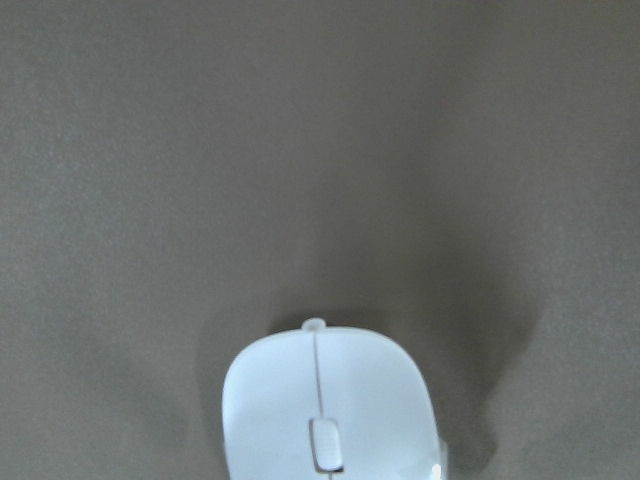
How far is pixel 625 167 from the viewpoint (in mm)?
109

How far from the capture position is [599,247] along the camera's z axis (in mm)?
117

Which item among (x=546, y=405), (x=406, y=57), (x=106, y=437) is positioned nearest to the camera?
(x=406, y=57)

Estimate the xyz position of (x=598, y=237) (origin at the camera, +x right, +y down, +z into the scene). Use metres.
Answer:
(0.070, -0.001, 0.117)

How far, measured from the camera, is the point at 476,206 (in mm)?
116

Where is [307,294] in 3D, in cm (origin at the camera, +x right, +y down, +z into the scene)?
(-0.3, 1.5, 12.9)

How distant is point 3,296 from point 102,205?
1.85 inches

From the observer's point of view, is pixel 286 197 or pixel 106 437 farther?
pixel 106 437

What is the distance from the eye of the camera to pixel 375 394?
118 millimetres

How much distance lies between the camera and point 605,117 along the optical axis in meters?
0.105

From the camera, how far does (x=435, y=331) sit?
131mm

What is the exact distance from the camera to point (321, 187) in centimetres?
11.7

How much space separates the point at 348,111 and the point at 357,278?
0.145 feet

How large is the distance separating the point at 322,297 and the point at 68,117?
0.261ft

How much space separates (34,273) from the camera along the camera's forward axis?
0.134 metres

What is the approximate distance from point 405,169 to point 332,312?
0.045 metres

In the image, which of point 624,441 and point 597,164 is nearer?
point 597,164

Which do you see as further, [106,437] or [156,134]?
[106,437]

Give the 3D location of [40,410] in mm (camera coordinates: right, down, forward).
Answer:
(-94, 57, 155)

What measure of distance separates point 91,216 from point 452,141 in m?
0.096

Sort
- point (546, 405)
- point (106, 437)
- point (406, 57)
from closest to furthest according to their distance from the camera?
point (406, 57), point (546, 405), point (106, 437)

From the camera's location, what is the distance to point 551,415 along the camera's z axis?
0.455 feet

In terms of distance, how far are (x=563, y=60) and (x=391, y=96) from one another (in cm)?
3.8
